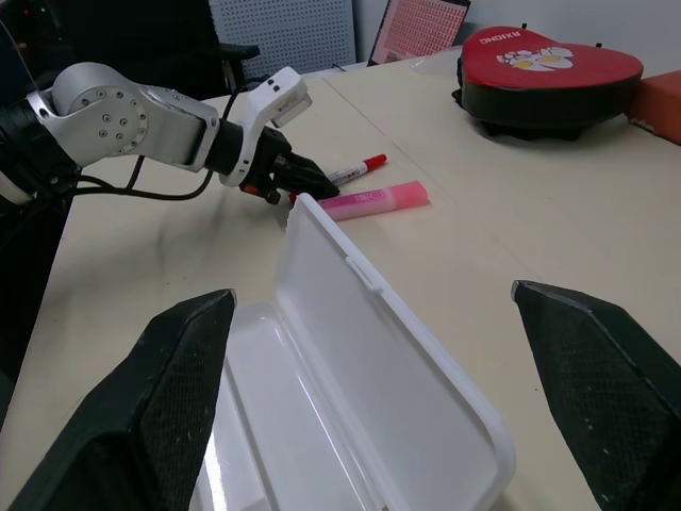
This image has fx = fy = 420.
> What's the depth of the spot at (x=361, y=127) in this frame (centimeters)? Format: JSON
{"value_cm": 55.0}
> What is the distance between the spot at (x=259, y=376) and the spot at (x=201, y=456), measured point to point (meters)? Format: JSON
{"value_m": 0.197}
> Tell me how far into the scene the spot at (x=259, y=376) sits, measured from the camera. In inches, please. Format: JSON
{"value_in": 10.6}
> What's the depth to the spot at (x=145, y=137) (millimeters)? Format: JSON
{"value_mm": 319}
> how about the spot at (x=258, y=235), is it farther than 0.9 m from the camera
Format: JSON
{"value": false}
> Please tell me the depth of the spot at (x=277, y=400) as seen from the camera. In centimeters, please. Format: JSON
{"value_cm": 25.3}
